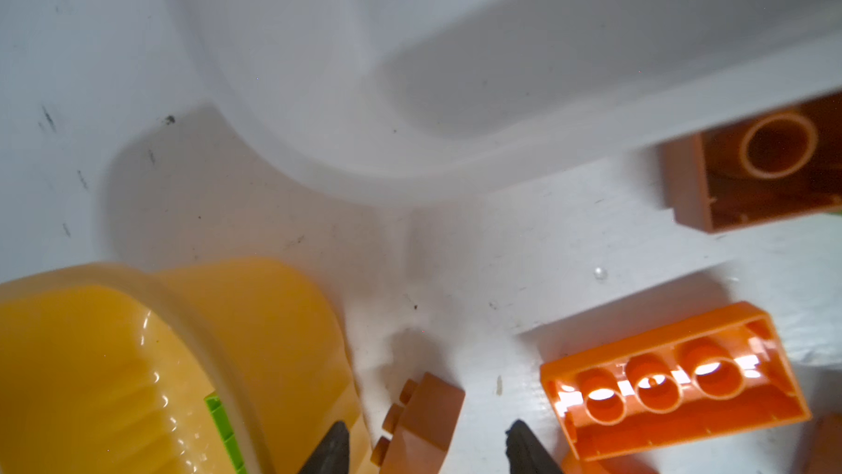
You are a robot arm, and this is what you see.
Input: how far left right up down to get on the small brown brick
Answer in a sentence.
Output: For the TCP to aim directly at the small brown brick, the required in-plane correction is 0.0 in to the left and 0.6 in down.
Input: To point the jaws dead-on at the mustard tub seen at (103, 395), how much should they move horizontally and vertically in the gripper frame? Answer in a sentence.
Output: To center the mustard tub seen at (103, 395) on the tool axis, the gripper moves 6.9 in to the left and 2.1 in down.
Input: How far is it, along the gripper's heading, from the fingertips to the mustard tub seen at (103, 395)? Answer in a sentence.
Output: Projected onto the approach axis, the distance from the fingertips to the mustard tub comes to 2.5 in.
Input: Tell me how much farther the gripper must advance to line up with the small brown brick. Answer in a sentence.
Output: Projected onto the approach axis, the distance from the fingertips to the small brown brick comes to 0.4 in.
